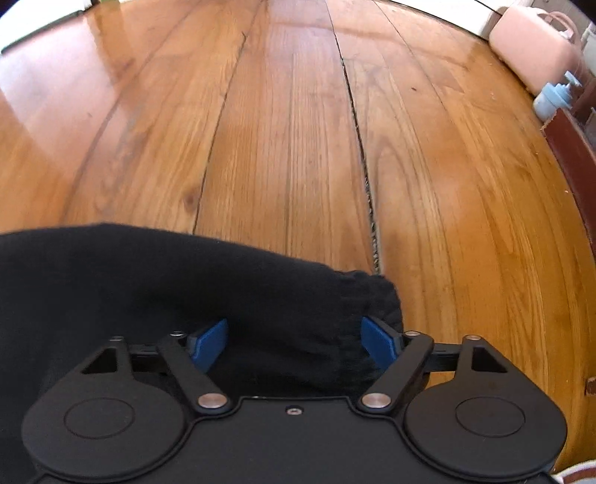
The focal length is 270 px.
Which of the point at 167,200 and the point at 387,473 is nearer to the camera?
the point at 387,473

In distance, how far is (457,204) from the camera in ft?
0.873

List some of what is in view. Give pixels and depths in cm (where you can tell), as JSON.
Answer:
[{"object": "floor", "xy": [298, 130], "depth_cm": 27.5}, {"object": "black garment", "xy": [168, 290]}, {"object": "light blue pump bottle", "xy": [555, 97]}, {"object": "pale pink case", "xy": [533, 48]}]

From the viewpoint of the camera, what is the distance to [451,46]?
1.502 feet

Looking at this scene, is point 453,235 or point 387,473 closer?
point 387,473

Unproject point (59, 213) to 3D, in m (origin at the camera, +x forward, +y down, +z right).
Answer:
(0.216, -0.049, -0.250)

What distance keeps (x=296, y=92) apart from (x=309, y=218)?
183mm

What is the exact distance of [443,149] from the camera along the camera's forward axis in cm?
29.4

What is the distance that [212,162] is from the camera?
25.0 centimetres

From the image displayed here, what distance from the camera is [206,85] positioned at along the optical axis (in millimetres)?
293

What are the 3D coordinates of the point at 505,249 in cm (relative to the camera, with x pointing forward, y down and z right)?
(25.5, -1.2, 25.0)

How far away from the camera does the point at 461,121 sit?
1.068ft

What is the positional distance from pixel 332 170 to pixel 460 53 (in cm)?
60.8

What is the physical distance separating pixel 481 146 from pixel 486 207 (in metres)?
0.117

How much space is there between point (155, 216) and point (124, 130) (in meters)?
0.141

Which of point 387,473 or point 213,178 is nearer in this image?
point 387,473

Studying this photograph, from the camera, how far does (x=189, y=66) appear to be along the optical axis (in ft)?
1.012

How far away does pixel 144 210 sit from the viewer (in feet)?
0.745
